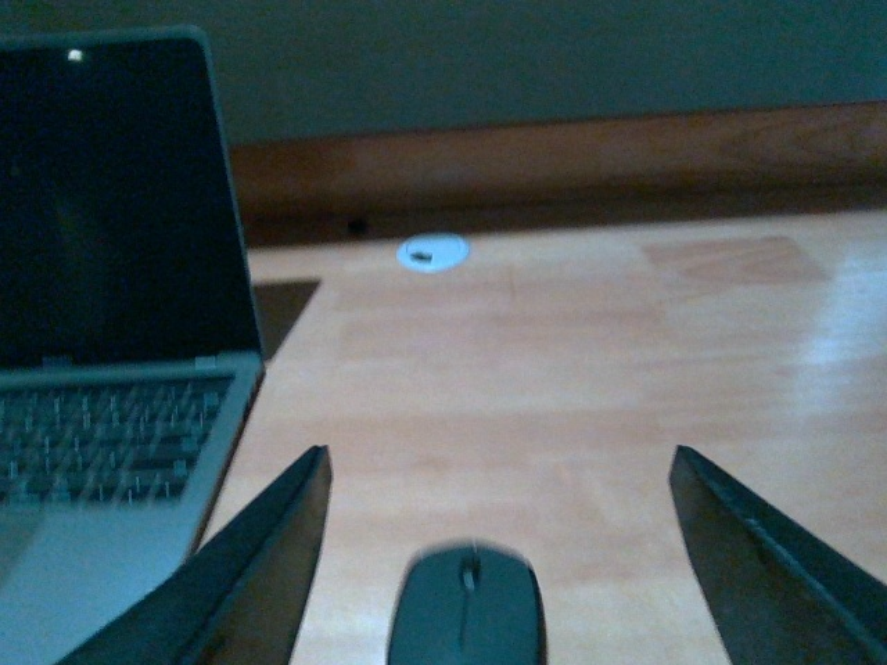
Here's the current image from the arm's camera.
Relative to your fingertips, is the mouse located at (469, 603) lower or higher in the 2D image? Lower.
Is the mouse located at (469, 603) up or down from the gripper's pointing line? Down.
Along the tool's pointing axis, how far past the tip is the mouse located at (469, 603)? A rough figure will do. 61 mm.
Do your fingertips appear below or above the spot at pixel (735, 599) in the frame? Above.
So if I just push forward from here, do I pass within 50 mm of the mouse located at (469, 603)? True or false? False.
